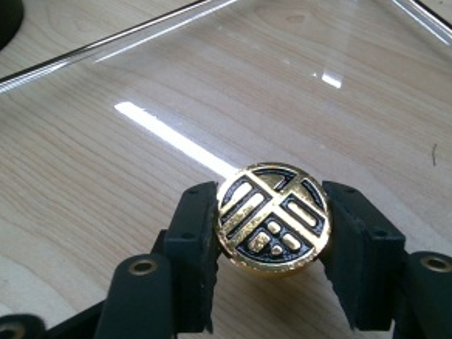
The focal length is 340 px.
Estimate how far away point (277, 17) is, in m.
0.181
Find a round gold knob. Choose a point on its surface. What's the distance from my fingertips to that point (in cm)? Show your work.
Where the fingertips would meet: pixel (266, 203), depth ~ 11.2 cm
Round gold knob: pixel (273, 225), depth ~ 8.5 cm
Forward = object depth - fingertip depth = 8.5 - 11.2 = -2.7 cm
Right of the fingertips ~ 0.0 cm
Down from the fingertips ~ 0.4 cm
Total distance = sqrt(forward**2 + right**2 + down**2) = sqrt((-2.7)**2 + 0.0**2 + 0.4**2) = 2.7 cm
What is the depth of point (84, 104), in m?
0.163
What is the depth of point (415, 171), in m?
0.136
